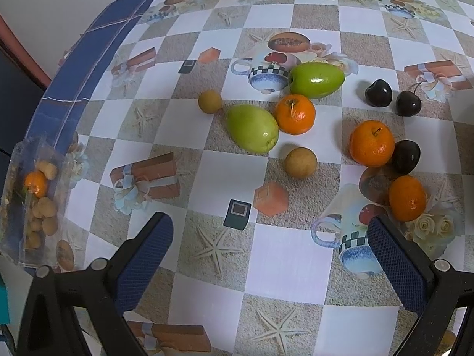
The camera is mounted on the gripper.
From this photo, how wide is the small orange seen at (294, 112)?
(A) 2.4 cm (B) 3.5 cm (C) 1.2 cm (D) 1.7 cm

(B)

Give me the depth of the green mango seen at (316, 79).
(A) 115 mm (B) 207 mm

(B)

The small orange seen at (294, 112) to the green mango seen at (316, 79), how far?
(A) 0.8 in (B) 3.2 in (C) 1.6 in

(C)

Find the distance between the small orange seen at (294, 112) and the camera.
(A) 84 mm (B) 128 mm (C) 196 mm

(C)

